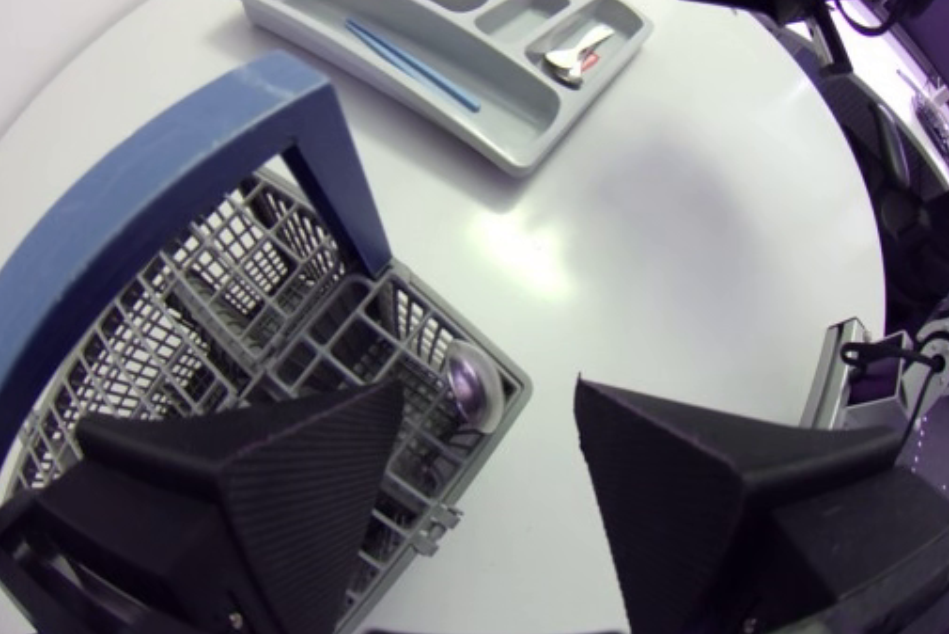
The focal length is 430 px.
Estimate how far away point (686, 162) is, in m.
0.352
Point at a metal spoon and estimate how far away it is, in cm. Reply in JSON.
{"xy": [468, 382], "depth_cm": 11.4}
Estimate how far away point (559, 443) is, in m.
0.247
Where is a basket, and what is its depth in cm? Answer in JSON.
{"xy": [192, 292], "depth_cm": 12.5}
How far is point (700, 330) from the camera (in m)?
0.293
